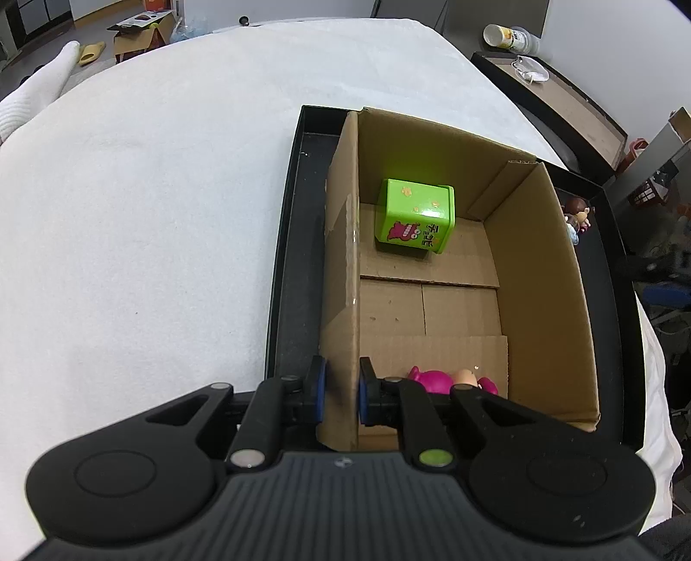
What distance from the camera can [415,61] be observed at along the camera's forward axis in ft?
1.331

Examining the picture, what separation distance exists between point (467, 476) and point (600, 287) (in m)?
0.394

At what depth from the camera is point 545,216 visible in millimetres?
202

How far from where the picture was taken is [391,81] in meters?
0.369

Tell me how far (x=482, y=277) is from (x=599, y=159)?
42.1cm

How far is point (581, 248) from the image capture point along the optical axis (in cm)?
31.8

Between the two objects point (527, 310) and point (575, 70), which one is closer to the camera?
point (527, 310)

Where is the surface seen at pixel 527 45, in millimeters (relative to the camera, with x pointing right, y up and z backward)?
(479, 632, -546)

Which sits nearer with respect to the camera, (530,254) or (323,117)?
(530,254)

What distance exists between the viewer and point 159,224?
0.240 meters

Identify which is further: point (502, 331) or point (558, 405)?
point (502, 331)

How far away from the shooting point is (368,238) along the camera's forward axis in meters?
0.252

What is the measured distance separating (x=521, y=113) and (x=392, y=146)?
0.370 meters

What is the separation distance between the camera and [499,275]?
256 millimetres

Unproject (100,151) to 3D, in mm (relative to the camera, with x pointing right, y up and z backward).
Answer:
(-271, 153, -258)

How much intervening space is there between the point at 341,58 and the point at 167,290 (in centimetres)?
39.0

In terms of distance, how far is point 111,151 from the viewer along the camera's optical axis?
26.0 cm

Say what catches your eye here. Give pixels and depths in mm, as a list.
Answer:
- pink toy (436, 380): 181 mm
- white-covered counter (151, 194): 249 mm
- green tin (415, 216): 211 mm
